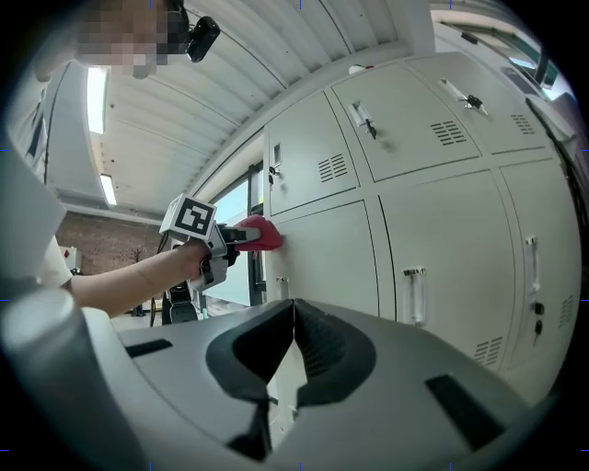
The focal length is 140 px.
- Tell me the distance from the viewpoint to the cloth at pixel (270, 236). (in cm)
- ~33.8 centimetres
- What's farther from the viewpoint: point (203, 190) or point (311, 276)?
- point (203, 190)
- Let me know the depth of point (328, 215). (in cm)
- ~31.0 centimetres
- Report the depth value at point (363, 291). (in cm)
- ~24.5 centimetres
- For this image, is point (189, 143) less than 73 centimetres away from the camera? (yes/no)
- no
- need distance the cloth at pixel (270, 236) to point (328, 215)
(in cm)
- ~15.0 centimetres
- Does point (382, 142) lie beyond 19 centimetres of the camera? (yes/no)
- yes
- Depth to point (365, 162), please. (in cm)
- ~27.4 centimetres
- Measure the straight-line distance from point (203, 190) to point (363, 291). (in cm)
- ~264.5 centimetres
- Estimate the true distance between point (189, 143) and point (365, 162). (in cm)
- ~220.3 centimetres
